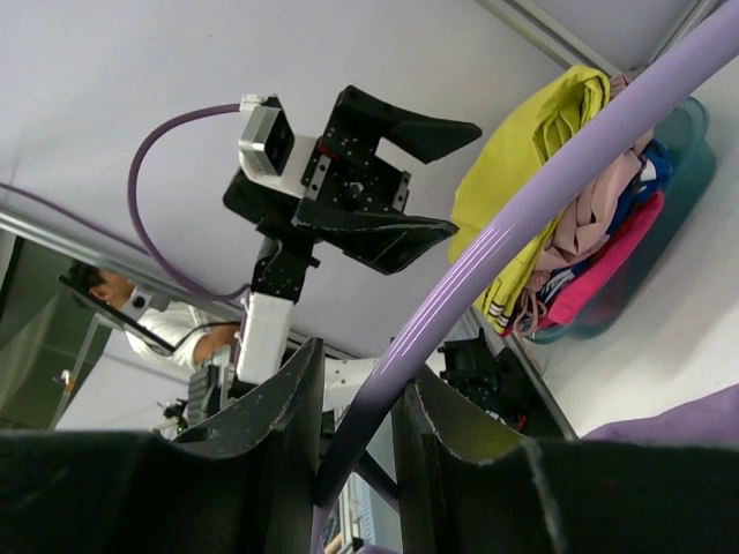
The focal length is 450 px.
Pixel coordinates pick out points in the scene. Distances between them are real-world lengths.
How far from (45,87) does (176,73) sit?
20.1 centimetres

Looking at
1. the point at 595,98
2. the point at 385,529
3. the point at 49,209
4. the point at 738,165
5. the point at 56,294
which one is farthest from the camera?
the point at 56,294

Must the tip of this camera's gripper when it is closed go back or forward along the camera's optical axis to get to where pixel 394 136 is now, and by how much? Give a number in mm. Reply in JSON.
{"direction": "forward", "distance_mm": 249}

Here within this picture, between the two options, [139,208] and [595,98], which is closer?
[595,98]

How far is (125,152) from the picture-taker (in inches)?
29.73

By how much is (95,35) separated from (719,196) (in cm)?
88.5

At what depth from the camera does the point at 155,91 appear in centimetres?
71.2

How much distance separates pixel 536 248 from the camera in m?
0.539

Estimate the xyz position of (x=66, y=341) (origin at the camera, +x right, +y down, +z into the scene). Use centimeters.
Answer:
(-266.3, 52.9, 393.4)

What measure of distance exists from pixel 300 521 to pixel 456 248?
658mm

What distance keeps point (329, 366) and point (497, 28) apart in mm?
580

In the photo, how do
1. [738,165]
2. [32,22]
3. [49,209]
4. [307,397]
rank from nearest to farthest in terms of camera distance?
1. [307,397]
2. [738,165]
3. [32,22]
4. [49,209]

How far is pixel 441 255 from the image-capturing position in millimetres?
904

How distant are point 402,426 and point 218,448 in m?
0.054

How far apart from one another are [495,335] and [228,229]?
1.737ft

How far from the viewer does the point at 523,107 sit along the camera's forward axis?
654 mm

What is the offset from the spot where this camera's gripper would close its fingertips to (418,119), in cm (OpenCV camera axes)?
(4.5, -15.4, 22.6)

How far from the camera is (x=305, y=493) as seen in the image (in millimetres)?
95

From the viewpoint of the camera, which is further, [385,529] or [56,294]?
[56,294]

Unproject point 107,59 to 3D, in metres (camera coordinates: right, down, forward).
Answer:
(-0.399, -0.338, 0.683)

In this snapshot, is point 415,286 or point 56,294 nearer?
point 415,286

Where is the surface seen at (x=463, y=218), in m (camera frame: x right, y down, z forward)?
(0.143, -0.094, 0.686)

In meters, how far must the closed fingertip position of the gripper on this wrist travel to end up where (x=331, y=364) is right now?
0.533

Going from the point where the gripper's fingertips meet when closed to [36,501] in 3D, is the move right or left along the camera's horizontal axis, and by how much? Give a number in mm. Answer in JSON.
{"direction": "left", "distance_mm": 20}

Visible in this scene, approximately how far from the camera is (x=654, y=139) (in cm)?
51.6

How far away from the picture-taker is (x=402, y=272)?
916 mm

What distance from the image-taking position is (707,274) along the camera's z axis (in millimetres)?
520
